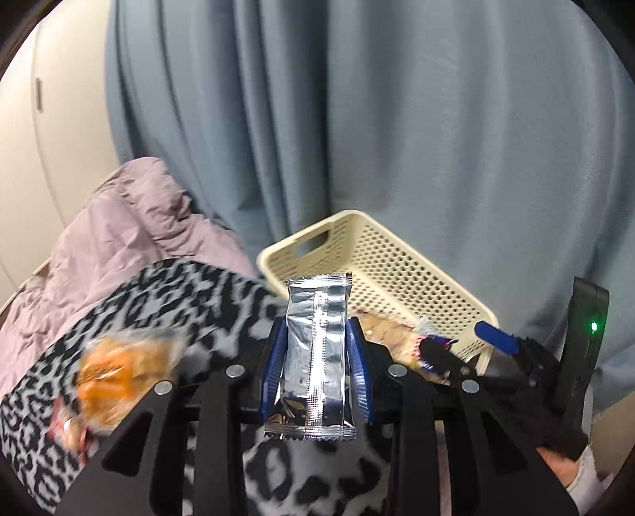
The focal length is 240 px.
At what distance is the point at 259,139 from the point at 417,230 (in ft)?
0.800

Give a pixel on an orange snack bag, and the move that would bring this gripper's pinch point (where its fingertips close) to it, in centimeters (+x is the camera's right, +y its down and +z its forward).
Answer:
[123,365], offset (-14.0, 4.1, -0.7)

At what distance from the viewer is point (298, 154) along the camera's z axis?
28.0 centimetres

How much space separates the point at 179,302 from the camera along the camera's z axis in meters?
0.258

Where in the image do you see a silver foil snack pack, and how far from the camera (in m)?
(316, 353), 0.100 m

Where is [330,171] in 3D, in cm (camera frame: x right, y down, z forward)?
(2.0, -13.1, 33.6)

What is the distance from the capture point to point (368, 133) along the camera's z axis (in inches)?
10.60

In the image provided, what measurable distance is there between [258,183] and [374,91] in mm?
201

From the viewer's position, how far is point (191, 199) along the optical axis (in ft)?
2.448

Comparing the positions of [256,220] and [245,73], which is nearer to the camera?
[245,73]

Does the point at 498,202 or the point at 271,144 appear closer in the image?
the point at 498,202

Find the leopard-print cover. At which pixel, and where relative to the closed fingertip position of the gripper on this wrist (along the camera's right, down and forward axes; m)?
(179, 302), offset (-0.165, 0.014, 0.127)

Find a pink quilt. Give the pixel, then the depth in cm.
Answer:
(131, 234), 56.1 cm

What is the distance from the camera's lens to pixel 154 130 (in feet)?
1.843

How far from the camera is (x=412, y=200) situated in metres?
0.300

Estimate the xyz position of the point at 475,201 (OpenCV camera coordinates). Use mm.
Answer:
(188, -71, 238)

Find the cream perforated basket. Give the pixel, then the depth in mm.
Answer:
[401, 274], 362 mm

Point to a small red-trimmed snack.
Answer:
(70, 429)

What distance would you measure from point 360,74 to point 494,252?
26.6 centimetres

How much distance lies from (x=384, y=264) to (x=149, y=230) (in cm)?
69.7

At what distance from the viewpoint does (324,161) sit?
32.2 centimetres

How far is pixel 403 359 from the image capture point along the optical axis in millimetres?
274

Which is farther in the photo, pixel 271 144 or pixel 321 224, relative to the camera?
pixel 321 224
